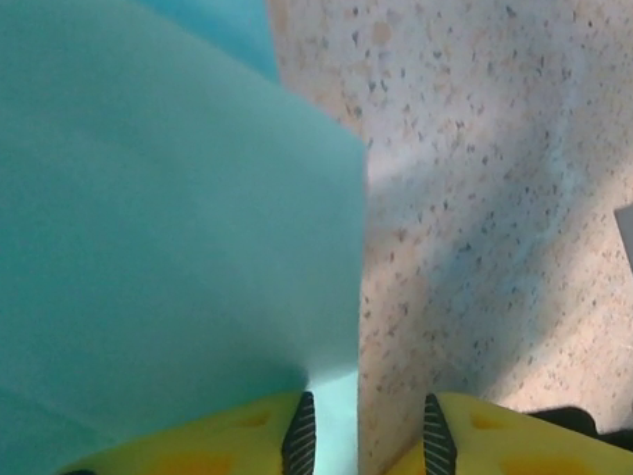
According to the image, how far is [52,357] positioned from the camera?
0.239 ft

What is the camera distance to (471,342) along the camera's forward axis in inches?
6.07

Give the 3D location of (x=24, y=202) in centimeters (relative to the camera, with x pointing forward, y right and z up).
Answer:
(6.4, -3.3, 0.4)

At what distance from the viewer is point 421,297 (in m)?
0.128

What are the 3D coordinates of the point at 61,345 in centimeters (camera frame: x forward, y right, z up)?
(7.3, -3.3, -1.4)

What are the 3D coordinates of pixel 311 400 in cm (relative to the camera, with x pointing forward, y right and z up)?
(9.0, -0.1, -2.7)

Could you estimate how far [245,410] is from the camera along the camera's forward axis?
82 millimetres

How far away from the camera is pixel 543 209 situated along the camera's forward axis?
0.156 metres

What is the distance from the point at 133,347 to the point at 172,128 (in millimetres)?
32

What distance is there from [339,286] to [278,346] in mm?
17

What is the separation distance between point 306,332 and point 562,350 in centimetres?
15.0

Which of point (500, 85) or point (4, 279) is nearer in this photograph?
point (4, 279)

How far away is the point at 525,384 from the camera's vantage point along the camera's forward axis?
7.73 inches

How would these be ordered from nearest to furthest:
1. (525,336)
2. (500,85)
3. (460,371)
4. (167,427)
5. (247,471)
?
(247,471) → (167,427) → (500,85) → (460,371) → (525,336)

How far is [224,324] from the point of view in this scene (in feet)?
0.296

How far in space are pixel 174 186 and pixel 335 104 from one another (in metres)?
0.031

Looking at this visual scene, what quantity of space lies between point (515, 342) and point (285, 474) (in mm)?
128

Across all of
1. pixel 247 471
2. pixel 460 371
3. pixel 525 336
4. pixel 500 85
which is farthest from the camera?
pixel 525 336

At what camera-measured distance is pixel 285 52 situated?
0.262ft

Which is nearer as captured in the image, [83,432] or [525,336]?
[83,432]

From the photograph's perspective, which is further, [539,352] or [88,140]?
[539,352]

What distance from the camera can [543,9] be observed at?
120 millimetres

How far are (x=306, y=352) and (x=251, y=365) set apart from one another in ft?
0.042
